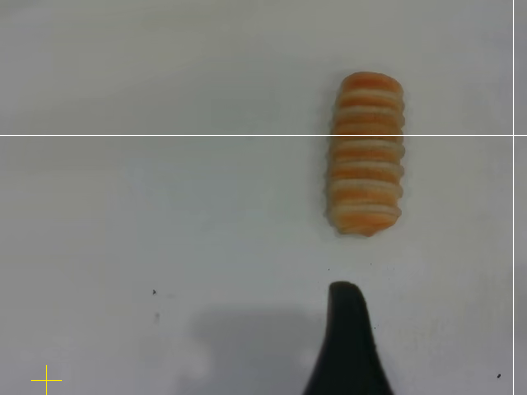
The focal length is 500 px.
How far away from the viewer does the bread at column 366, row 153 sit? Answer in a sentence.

Its depth is about 0.429 m.

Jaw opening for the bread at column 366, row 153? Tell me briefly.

About 0.064 m across.

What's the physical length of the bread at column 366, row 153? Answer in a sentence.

It measures roughly 0.146 m.

